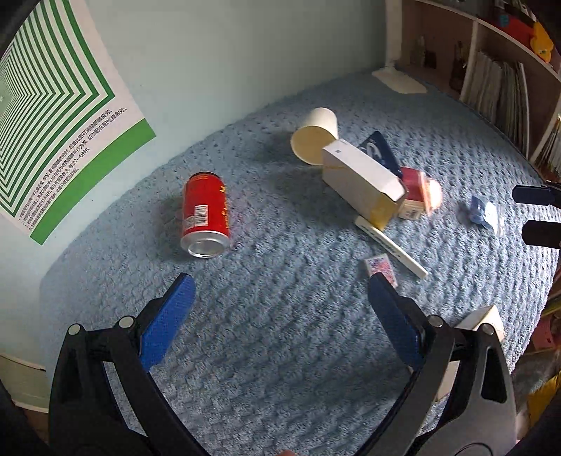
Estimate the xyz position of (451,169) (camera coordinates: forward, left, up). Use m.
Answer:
(0.279, -0.292, 0.086)

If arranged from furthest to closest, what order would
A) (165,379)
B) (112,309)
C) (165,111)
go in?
(165,111) → (112,309) → (165,379)

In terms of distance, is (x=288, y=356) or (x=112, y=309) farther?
(x=112, y=309)

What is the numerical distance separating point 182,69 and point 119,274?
39.4 cm

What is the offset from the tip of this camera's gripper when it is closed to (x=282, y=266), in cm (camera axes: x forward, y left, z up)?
(12.9, -0.1, -2.2)

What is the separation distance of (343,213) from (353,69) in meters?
0.474

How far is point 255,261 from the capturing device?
10.62 inches

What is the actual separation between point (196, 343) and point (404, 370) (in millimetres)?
250

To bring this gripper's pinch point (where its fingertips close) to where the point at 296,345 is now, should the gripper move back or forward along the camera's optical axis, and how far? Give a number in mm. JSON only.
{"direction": "forward", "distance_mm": 78}

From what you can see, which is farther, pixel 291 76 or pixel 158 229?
pixel 291 76

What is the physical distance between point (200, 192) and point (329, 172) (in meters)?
0.174

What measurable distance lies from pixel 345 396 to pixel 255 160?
37.2 cm

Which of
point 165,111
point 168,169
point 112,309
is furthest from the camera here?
point 168,169

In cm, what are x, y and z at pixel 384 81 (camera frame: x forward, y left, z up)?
(44.8, -27.8, 37.2)

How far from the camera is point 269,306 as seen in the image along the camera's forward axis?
23.7 centimetres

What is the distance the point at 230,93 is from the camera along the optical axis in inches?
15.46

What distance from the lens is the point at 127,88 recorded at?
26.6cm

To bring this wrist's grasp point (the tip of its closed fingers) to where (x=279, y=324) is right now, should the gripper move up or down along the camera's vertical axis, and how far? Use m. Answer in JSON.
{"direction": "down", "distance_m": 0.083}

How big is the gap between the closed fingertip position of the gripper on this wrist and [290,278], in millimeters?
125

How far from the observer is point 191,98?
0.358 m

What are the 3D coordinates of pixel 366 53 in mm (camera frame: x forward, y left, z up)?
(446, -244, 475)

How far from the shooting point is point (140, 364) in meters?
0.045

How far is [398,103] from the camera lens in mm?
390

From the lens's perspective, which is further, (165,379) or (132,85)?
(132,85)

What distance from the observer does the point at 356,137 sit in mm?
349

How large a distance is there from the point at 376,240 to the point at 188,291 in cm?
22.4

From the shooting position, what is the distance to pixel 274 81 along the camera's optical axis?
419 millimetres
